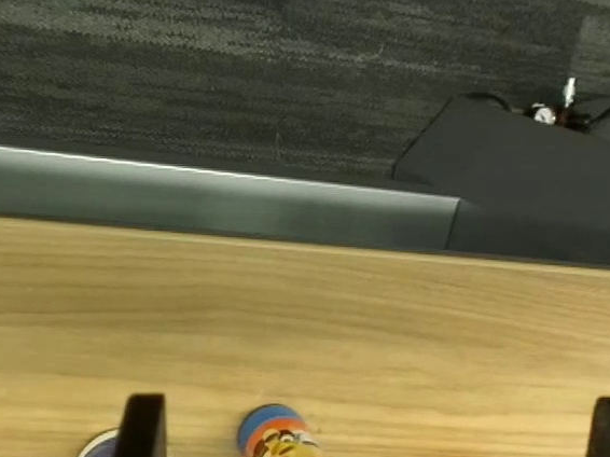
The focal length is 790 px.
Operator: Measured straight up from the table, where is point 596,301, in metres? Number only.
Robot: 0.000
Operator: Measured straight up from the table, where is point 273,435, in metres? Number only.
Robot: 0.024
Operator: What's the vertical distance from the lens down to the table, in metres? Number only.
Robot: 0.306
